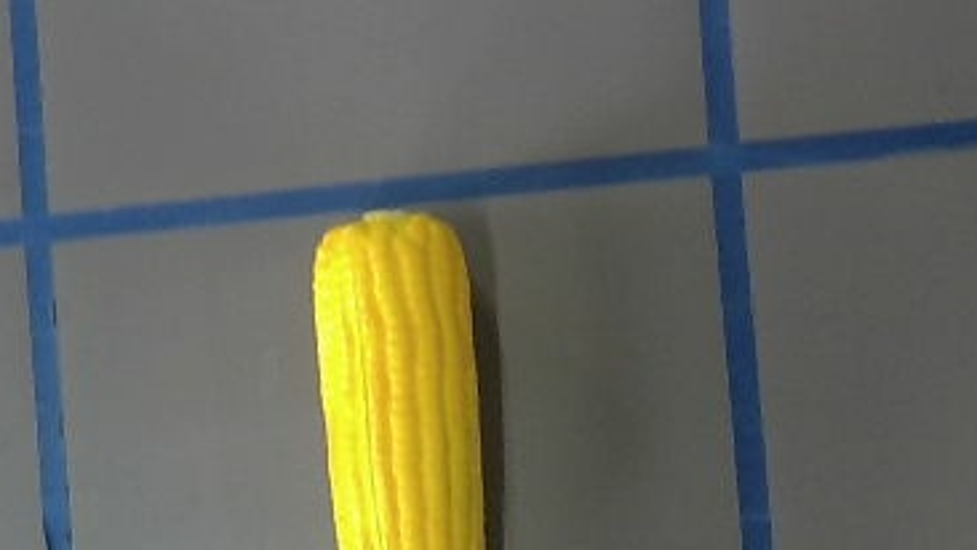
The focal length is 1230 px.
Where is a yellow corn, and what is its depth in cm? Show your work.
Position in the image: (393, 337)
Edges: (335, 507), (482, 495)
Apparent span = sqrt((482 - 335)**2 + (507 - 495)**2) = 147 px
Real span ~ 4.7 cm
Depth = focal length * real span / apparent span = 1230 * 4.7 / 147 = 39.3 cm
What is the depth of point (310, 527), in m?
0.430
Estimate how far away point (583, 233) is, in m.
0.414
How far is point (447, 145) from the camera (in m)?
0.420
